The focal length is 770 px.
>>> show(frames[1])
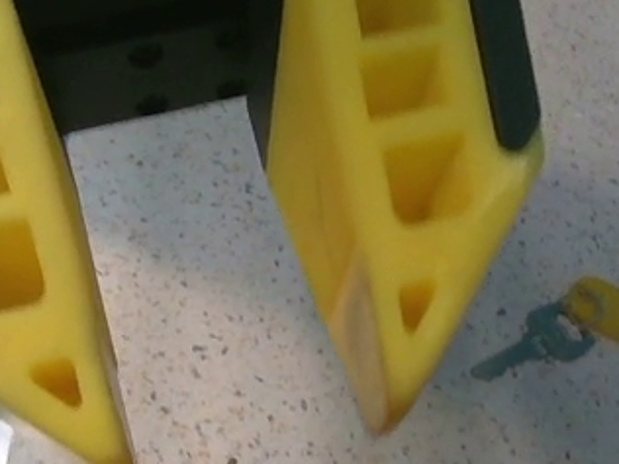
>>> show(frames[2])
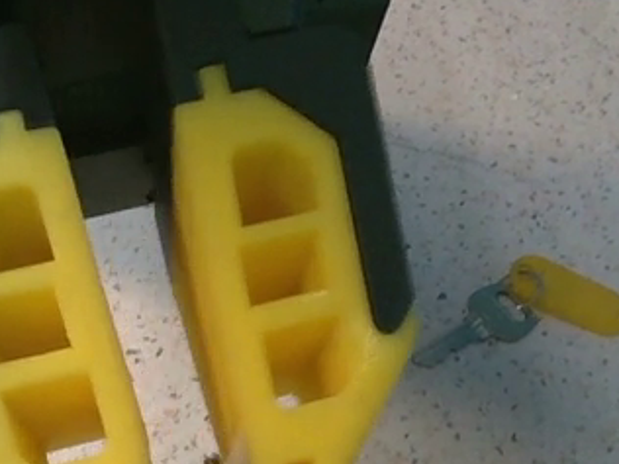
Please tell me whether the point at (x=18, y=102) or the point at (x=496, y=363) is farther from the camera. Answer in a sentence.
The more distant is the point at (x=496, y=363).

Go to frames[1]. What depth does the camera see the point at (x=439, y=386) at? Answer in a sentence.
It's roughly 29.8 centimeters from the lens.

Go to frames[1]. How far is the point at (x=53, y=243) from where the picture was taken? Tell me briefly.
Somewhere near 8.5 centimeters.

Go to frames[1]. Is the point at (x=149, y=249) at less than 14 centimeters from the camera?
no

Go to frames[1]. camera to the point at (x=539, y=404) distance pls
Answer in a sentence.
I'd estimate 29.7 centimeters.

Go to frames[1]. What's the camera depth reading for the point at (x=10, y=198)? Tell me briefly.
Somewhere near 8.5 centimeters.

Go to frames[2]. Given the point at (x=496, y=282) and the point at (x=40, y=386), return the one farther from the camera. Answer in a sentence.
I'd go with the point at (x=496, y=282).

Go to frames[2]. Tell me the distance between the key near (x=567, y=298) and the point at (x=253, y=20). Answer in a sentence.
I'd say 24.3 centimeters.

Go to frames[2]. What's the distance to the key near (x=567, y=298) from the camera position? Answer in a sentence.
The camera is 31.3 centimeters from the key near (x=567, y=298).

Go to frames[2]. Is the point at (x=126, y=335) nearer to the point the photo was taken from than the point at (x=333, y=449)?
no

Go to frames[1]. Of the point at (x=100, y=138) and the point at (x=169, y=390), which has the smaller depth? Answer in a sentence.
The closer one is the point at (x=169, y=390).

